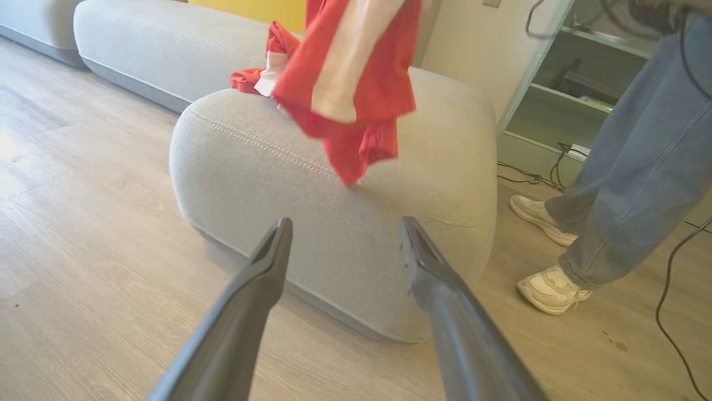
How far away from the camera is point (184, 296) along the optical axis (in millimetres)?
536

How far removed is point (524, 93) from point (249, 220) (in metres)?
1.640

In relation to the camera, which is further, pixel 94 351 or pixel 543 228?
pixel 543 228

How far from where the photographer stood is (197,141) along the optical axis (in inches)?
17.53

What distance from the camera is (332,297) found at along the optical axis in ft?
1.495

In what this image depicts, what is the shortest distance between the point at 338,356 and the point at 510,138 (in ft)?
5.290

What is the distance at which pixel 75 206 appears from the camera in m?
0.646

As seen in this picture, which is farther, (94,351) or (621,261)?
(621,261)

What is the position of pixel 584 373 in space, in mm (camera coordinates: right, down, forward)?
(528, 418, 584)

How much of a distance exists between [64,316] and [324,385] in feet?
1.551

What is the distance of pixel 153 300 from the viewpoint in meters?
0.513

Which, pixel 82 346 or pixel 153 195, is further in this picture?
pixel 153 195

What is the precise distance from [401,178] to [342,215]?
0.096 meters

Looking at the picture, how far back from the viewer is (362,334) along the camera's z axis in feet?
1.822

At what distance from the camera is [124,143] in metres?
0.899

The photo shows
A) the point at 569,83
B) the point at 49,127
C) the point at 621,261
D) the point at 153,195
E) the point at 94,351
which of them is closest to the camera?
the point at 94,351

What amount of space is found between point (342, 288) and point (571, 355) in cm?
61.6

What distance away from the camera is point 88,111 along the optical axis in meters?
1.014

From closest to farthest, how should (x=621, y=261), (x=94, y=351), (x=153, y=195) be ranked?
(x=94, y=351)
(x=621, y=261)
(x=153, y=195)

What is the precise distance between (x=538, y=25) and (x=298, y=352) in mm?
1853

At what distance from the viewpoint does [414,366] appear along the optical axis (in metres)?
0.526

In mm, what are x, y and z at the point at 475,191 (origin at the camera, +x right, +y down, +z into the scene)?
(176, 1, 387)

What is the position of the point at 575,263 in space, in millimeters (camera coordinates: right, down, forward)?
(579, 188, 684)
